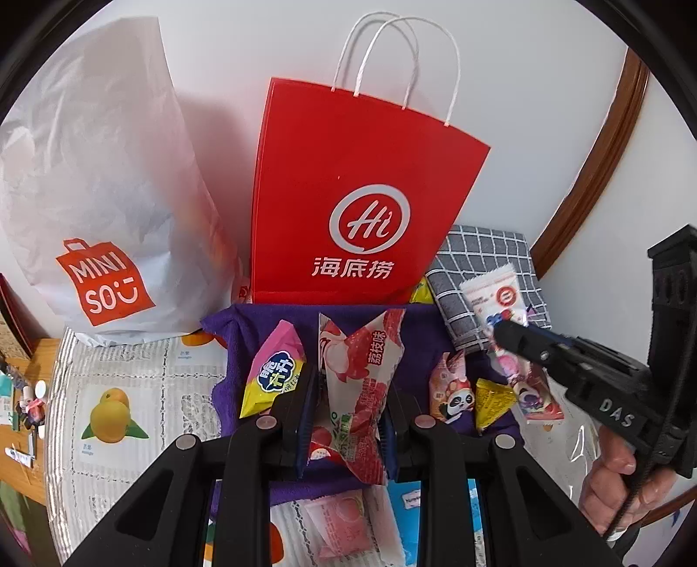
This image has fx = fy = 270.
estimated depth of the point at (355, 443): 9 centimeters
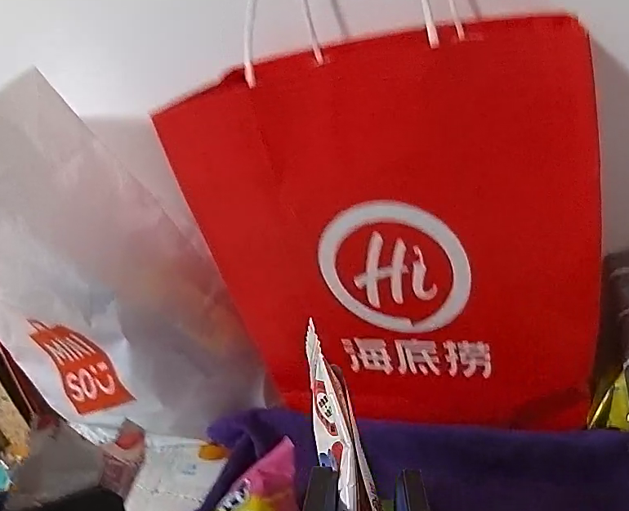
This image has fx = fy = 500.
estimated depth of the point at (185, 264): 37 centimeters
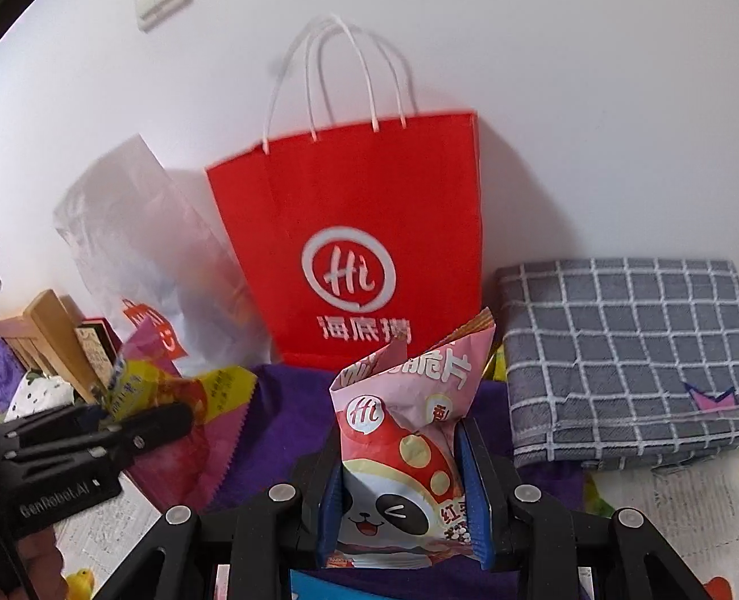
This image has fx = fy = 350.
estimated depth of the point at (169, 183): 33 centimeters
